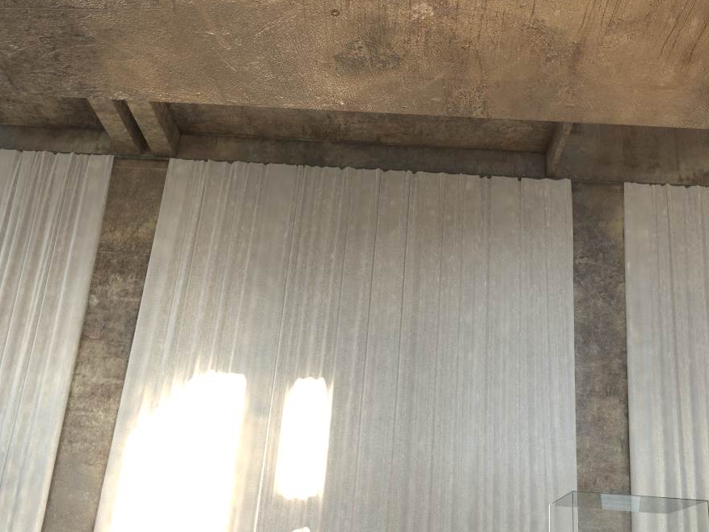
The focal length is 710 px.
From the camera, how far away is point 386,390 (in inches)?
470

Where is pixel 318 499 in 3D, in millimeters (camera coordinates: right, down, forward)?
(-600, 3789, 11230)

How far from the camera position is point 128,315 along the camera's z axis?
12.9 meters

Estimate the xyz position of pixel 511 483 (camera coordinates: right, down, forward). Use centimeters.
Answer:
(255, 350, 1112)

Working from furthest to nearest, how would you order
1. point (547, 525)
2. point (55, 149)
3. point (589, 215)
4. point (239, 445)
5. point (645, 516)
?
point (645, 516), point (55, 149), point (589, 215), point (239, 445), point (547, 525)

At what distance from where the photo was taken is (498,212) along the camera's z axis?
44.0ft

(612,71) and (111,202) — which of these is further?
(111,202)

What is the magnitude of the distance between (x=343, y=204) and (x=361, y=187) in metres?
0.49

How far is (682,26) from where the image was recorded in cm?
389

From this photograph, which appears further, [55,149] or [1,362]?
[55,149]

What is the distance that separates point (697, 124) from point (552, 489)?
800 centimetres

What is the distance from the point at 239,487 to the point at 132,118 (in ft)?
23.7

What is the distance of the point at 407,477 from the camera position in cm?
1127

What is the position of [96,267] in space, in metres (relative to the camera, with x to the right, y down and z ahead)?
(-4.77, 0.04, 13.40)

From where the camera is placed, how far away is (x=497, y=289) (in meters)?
12.7

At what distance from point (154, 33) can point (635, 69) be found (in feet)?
8.99

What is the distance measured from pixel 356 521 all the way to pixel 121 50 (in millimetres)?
8488

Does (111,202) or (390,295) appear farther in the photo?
(111,202)

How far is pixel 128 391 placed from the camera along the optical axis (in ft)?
39.7

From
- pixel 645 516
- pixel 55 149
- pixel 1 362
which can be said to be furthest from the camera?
pixel 645 516

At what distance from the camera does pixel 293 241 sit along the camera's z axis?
13.2 meters

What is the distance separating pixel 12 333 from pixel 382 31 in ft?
35.5

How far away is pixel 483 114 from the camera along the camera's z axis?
15.3 feet
